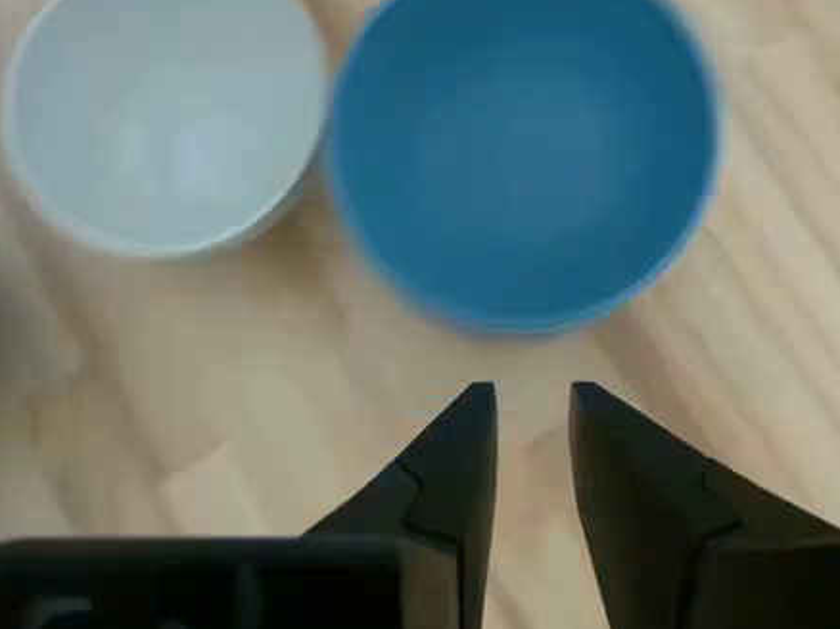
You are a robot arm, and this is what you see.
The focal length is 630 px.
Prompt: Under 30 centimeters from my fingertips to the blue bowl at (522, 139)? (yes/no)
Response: Yes

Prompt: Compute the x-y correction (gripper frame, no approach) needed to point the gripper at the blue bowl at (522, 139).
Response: 0.7 centimeters right; 2.5 centimeters up

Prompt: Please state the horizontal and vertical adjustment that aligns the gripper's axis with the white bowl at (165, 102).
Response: 18.6 centimeters left; 3.8 centimeters up

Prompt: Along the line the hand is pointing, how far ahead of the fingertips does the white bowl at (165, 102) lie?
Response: 26.1 centimeters

